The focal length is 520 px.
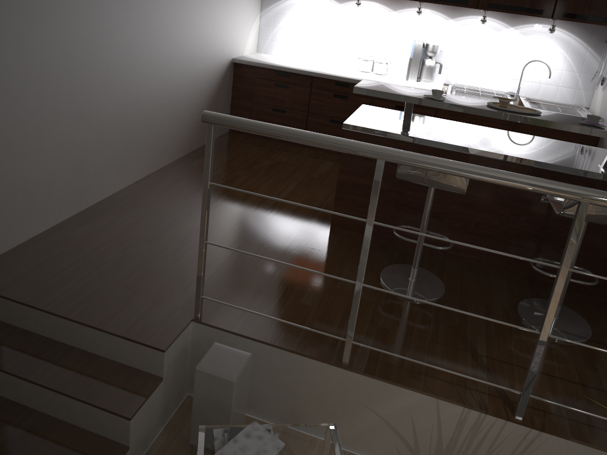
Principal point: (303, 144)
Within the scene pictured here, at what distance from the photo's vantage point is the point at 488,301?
3024mm

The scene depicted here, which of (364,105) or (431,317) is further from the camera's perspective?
(364,105)

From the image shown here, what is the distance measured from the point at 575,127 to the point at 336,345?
1.73 m

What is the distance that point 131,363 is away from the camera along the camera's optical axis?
2.40 metres

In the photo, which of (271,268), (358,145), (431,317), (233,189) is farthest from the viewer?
(271,268)

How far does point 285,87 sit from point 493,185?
260 cm

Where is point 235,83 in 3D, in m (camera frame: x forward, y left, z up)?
(5.44, 0.72, 0.64)

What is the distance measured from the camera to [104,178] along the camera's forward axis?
3.65 meters

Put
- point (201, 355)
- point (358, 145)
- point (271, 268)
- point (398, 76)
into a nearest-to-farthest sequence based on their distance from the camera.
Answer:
point (358, 145), point (201, 355), point (271, 268), point (398, 76)

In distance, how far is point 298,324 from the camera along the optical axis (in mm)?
2608

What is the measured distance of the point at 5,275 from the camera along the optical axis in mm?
2696

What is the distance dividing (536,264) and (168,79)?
3.01 meters

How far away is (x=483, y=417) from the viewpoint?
221cm

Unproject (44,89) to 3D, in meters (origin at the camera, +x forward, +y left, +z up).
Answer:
(2.94, 1.47, 0.31)

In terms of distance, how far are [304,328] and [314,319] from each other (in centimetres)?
27

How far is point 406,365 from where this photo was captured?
95.0 inches

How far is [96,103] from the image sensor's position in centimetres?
340

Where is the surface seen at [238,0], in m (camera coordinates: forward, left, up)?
(5.17, 0.65, 1.44)

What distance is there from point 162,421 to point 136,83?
227 centimetres

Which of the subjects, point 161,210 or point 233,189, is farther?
point 161,210

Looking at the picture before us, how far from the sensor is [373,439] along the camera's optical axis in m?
2.41

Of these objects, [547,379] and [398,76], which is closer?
[547,379]

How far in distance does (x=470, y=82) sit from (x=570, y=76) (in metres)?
0.92
